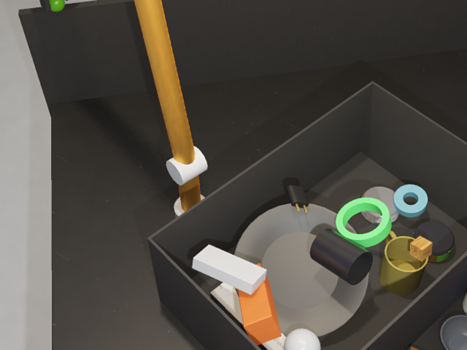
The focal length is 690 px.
Query: What distance is the mug near (403, 261) from the camera at? Answer in meters. A rough figure will do.
Result: 1.4 m.
Query: depth from camera for the cube near (421, 249)
Answer in meters. A rough figure will do.
Result: 1.3 m.
Query: Distance of the spot at (459, 270) from the lens? Answer in meters. A rough figure will do.
Result: 1.2 m.
Query: The spot at (185, 103) is it farther from camera than the spot at (405, 125)? Write 1 for yes and 0 for no.
Result: 1
